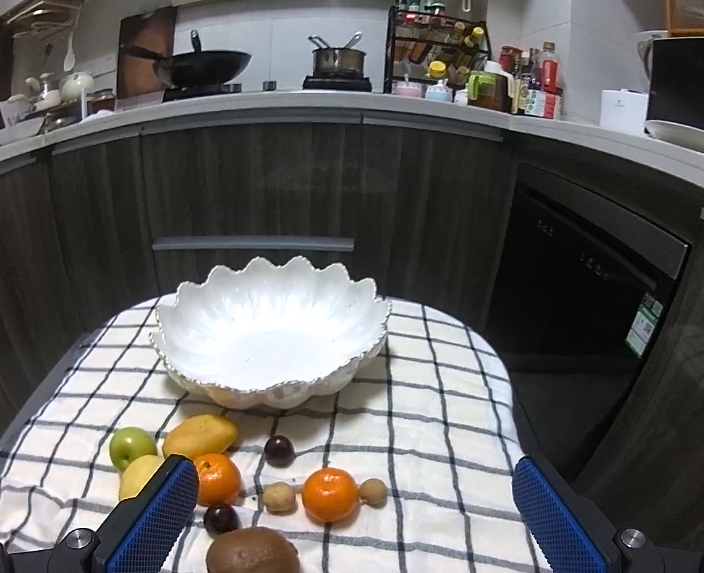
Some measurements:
In three-dimensional space, how far apart are the pale counter at (596, 142) and the point at (179, 513)?
1. 3.246 m 2. 0.685 m 3. 0.315 m 4. 1.491 m
=> 2
How do the point at (179, 513) and the pale counter at (596, 142) compare, which is closer to the camera?
1. the pale counter at (596, 142) 2. the point at (179, 513)
=> 2
How far away does the point at (597, 85) sit from the point where this was shot?
1. 0.820 m 2. 1.368 m 3. 3.799 m 4. 2.279 m
=> 1
Looking at this photo, what's the depth of the point at (377, 68)?
1. 1.306 m 2. 2.345 m
=> 1
Answer this for the image: the point at (83, 210) closer to the camera than the point at (528, 364)?
1. Yes 2. No
=> 2
Order the point at (305, 493) and the point at (149, 273) by distance to the camera: which is closest?
1. the point at (305, 493) 2. the point at (149, 273)
=> 1
Find the real distance, not the image one, between the point at (83, 210) and the point at (305, 493).
1. 0.436 m 2. 1.130 m 3. 0.702 m 4. 0.271 m
=> 2
